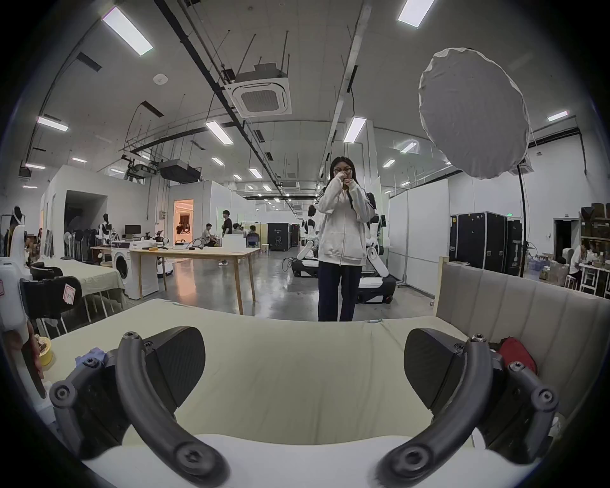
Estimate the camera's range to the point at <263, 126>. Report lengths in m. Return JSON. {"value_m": 5.68}
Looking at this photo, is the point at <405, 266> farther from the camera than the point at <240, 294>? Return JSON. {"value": true}
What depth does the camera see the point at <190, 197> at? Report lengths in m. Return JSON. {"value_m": 6.24}
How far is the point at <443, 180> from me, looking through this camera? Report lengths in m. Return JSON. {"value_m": 2.03}
